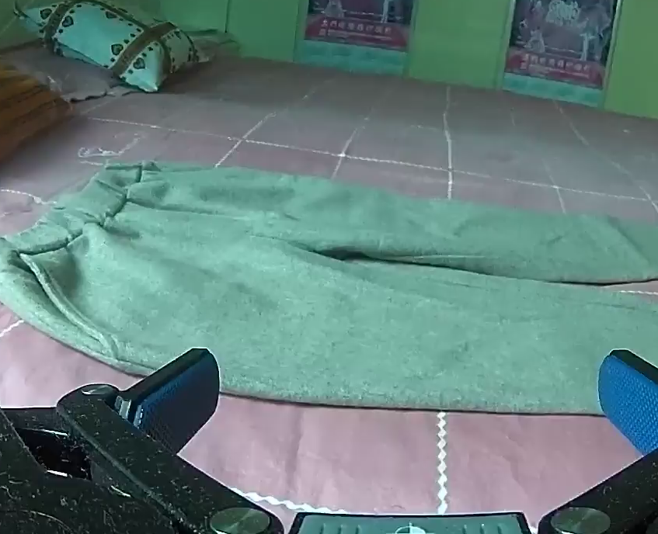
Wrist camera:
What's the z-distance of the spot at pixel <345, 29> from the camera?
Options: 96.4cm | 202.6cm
202.6cm
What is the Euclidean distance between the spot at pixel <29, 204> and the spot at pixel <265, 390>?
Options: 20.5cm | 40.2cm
40.2cm
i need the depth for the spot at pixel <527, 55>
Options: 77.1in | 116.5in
77.1in
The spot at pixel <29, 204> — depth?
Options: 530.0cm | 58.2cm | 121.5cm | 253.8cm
58.2cm
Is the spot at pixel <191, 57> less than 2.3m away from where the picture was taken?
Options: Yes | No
Yes
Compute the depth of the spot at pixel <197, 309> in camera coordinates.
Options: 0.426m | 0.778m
0.426m
